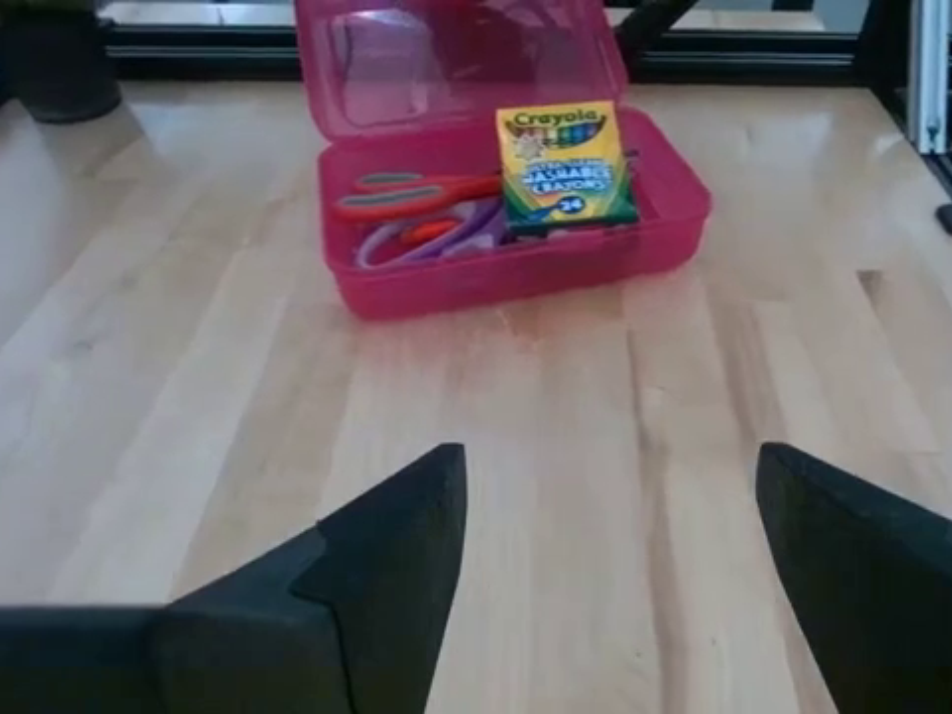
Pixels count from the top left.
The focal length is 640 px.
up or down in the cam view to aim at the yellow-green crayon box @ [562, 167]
up
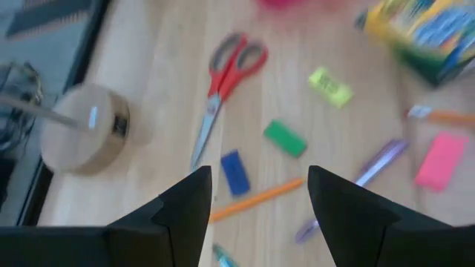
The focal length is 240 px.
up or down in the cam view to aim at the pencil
down
